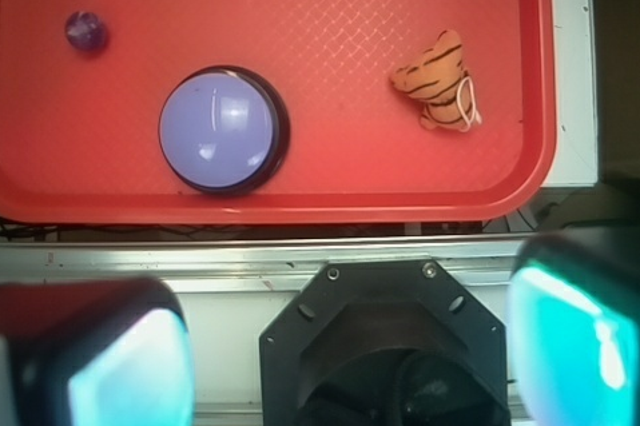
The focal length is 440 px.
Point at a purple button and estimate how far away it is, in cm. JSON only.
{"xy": [218, 128], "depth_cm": 26.2}
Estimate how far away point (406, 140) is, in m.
0.297
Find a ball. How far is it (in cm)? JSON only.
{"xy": [86, 30], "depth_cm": 27.4}
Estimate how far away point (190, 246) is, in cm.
28.1
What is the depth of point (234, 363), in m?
0.286
